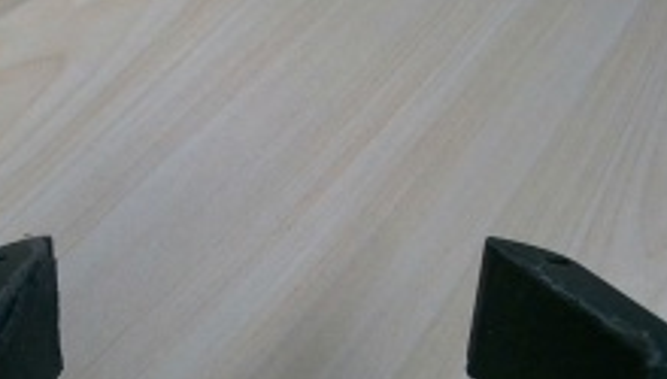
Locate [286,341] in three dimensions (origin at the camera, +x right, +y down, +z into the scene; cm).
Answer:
(-1.2, 3.7, 15.9)

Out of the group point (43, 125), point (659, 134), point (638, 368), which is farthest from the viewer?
point (659, 134)

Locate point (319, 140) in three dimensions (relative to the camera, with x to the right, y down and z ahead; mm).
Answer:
(-5, -14, 195)

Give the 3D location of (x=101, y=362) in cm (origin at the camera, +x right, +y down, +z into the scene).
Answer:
(-5.4, 4.0, 14.5)

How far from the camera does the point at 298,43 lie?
215 millimetres

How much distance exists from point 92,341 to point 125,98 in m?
0.075

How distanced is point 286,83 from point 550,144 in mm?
81

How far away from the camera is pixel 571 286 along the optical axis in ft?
0.289

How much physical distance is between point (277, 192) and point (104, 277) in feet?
0.173

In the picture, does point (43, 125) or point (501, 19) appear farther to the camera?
point (501, 19)

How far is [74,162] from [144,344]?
0.185ft

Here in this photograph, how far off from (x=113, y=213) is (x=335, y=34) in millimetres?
96

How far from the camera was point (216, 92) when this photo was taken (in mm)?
197

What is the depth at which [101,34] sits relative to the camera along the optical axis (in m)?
0.200

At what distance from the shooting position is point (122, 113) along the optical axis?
185mm

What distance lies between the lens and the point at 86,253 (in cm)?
15.9

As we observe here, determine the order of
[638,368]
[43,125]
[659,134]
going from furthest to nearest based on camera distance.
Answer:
[659,134] > [43,125] > [638,368]

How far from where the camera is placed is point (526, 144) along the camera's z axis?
21.1 centimetres

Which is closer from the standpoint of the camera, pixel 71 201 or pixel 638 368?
pixel 638 368

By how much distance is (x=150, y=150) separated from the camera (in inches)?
7.10

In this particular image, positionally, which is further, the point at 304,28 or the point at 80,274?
the point at 304,28

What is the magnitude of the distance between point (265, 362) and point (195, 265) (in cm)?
3.1

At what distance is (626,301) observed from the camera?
0.284 feet
